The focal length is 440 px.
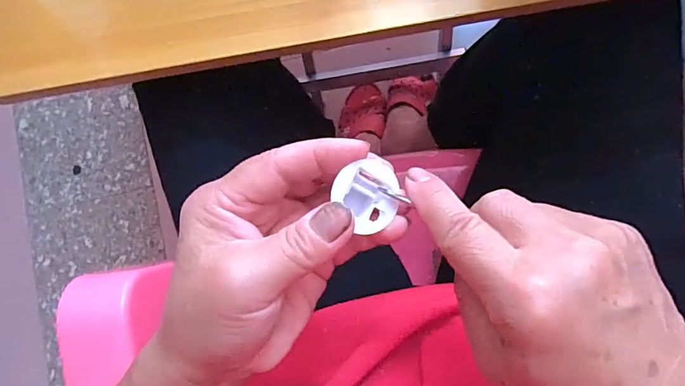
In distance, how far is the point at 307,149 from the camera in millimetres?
190

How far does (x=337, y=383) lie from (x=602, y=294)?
0.523ft

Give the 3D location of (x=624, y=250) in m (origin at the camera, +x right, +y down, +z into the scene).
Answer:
(0.105, 0.021, 0.163)

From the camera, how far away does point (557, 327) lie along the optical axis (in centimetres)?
14.4

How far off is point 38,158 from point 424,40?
2.459ft

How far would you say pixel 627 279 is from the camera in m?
0.16

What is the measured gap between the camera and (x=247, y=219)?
0.642ft

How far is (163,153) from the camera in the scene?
376mm

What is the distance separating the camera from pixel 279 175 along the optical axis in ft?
0.63

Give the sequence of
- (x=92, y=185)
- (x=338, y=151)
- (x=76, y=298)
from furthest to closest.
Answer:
(x=92, y=185) > (x=76, y=298) > (x=338, y=151)

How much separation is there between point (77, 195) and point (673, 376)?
2.929 ft

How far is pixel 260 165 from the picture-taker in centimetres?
19.2

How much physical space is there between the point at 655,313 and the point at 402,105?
1.944ft

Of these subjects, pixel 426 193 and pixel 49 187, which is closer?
pixel 426 193

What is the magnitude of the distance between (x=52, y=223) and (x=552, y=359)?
0.88 m

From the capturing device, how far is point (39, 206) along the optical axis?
816 millimetres

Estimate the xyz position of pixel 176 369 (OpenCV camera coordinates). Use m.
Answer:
(-0.072, 0.076, 0.189)

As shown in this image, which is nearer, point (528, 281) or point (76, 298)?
point (528, 281)

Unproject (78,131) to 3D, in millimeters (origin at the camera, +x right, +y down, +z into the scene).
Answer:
(-492, -114, 818)

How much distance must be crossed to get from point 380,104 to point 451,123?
0.23m

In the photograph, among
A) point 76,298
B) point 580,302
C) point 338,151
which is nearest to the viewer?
point 580,302

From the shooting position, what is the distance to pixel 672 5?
341mm

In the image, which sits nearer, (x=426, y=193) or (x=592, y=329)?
(x=592, y=329)
